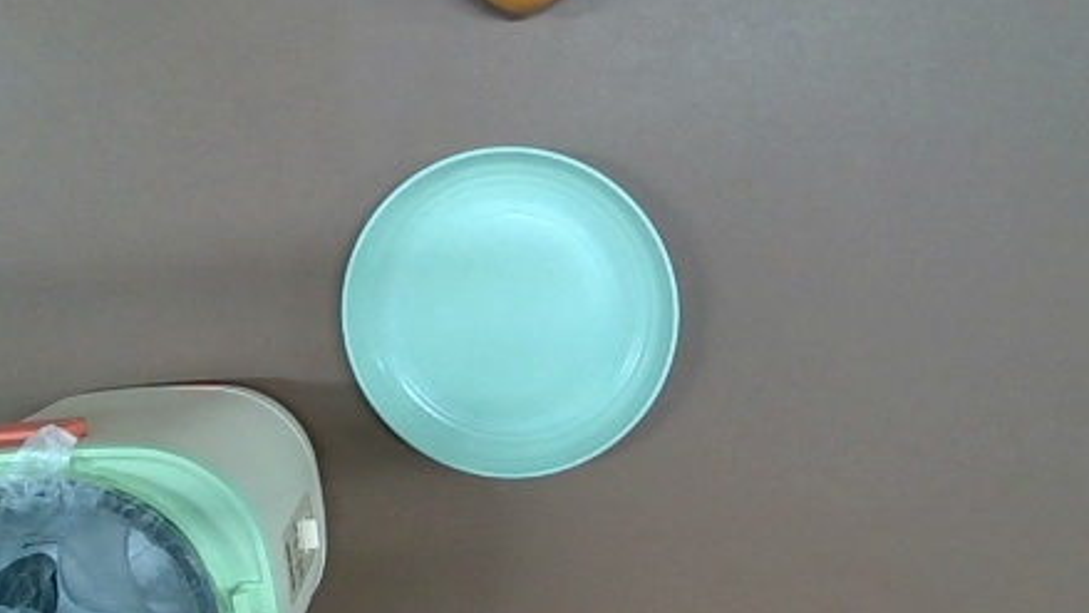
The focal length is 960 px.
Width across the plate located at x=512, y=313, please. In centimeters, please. Close to 20.0 cm.
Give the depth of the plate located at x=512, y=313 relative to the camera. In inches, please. Approximately 23.0 in.
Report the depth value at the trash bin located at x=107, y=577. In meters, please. I'd say 0.435 m.
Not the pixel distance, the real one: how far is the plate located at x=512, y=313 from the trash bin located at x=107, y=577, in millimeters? ~266 mm
